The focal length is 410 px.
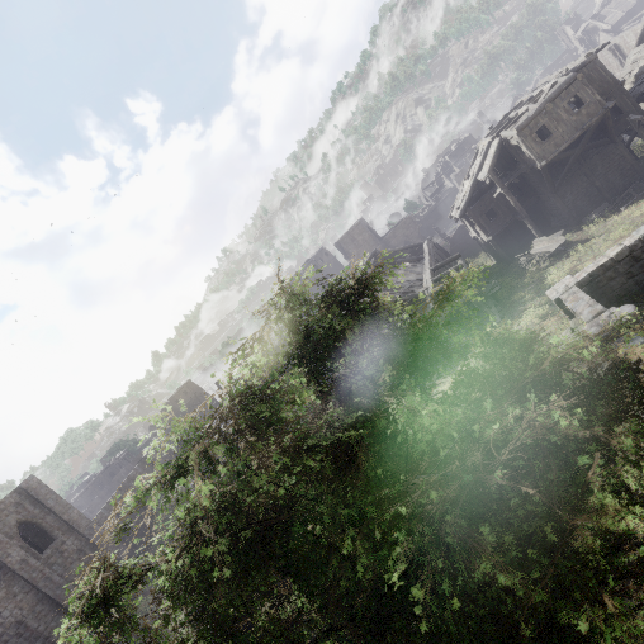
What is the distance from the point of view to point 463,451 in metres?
3.79

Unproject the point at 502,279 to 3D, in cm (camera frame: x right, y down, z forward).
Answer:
(1350, -304, 3103)

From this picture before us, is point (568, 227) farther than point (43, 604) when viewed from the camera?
Yes

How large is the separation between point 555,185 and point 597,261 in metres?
15.1

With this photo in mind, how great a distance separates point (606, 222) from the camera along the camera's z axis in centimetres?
2822

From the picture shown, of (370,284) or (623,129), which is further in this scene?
(623,129)

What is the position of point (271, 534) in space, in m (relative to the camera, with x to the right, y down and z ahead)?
(-0.54, 2.30, 4.20)

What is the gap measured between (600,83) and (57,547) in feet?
166

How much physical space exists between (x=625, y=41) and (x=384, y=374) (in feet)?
201

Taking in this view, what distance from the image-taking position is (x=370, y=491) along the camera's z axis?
15.5ft

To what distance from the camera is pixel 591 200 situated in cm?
3114

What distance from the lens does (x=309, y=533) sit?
4.82 m

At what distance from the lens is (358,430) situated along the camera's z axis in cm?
508

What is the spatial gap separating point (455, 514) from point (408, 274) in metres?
31.9

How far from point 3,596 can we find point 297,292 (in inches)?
1286

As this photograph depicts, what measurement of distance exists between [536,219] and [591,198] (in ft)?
18.0

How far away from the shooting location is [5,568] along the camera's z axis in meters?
25.5

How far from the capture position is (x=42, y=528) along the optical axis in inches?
1143

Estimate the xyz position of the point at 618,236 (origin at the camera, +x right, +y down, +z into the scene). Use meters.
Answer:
(17.48, -4.94, 24.83)

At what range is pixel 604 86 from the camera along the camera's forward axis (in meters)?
29.4

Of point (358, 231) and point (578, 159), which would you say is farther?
point (358, 231)

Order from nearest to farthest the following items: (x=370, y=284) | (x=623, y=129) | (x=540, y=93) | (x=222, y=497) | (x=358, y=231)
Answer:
(x=222, y=497), (x=370, y=284), (x=623, y=129), (x=540, y=93), (x=358, y=231)

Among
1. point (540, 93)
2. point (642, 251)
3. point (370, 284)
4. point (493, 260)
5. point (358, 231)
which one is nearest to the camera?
point (370, 284)
